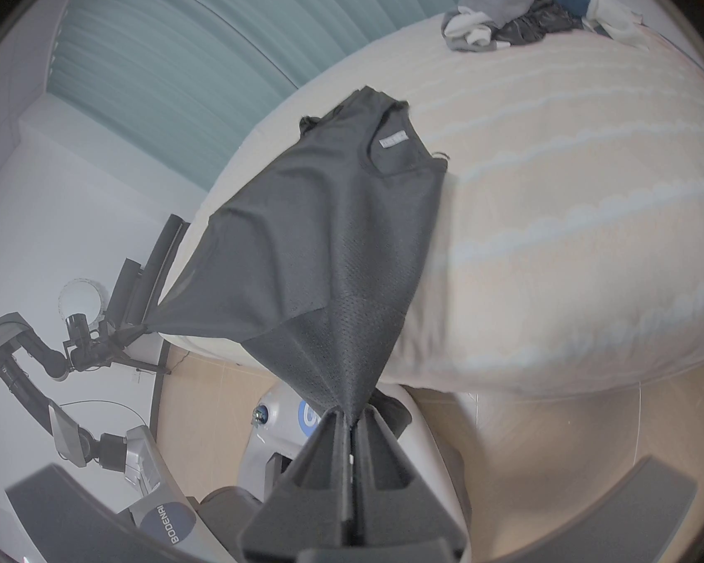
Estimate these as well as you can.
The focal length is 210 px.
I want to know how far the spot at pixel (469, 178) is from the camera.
15.8 cm.
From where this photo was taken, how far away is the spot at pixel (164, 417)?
137.7 cm.
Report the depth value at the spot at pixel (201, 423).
99.7 cm.
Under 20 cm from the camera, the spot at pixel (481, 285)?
Yes.
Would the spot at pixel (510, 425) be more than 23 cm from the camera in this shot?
Yes.
